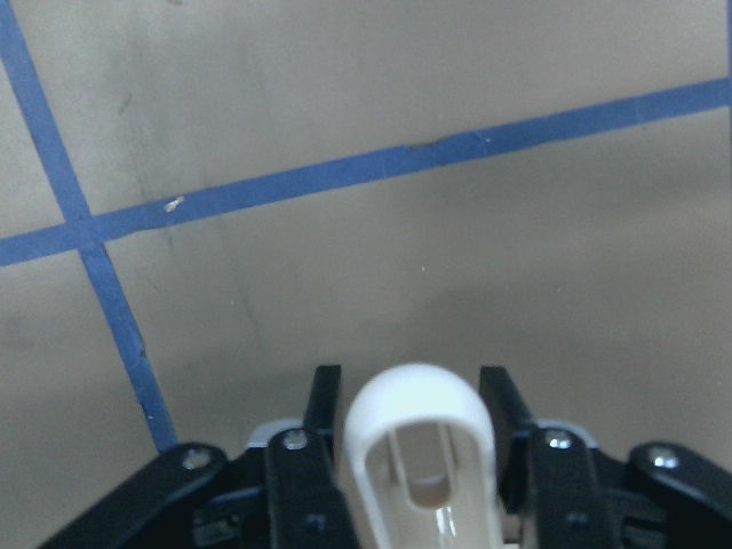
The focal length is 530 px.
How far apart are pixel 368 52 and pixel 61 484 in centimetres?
21.1

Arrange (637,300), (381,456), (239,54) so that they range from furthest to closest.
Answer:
(637,300) > (239,54) > (381,456)

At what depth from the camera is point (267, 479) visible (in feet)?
0.340

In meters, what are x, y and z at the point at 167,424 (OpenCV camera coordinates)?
(-0.082, 0.061, 0.213)

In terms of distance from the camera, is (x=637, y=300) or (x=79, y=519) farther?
(x=637, y=300)

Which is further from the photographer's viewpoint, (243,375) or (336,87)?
(243,375)

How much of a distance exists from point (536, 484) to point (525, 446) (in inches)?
0.71

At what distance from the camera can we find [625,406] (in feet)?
0.699

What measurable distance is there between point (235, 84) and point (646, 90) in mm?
143

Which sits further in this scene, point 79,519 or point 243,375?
point 243,375

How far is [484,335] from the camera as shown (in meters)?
0.205

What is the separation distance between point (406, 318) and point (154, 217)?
0.100 metres

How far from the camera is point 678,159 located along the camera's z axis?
19.0cm

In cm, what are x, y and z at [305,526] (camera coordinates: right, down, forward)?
(-1.0, 3.9, 8.1)

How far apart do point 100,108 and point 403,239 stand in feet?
0.380

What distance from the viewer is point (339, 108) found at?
184mm

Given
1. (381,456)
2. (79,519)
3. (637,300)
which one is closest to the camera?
(79,519)

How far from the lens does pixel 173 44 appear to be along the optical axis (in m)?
0.179

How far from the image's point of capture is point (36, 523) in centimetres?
22.3

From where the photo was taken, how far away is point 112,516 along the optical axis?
0.086 m

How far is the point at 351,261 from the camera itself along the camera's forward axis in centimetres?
19.8

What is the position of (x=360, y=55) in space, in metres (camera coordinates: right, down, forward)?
(-0.003, -0.074, 0.180)

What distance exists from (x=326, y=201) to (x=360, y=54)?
0.052m
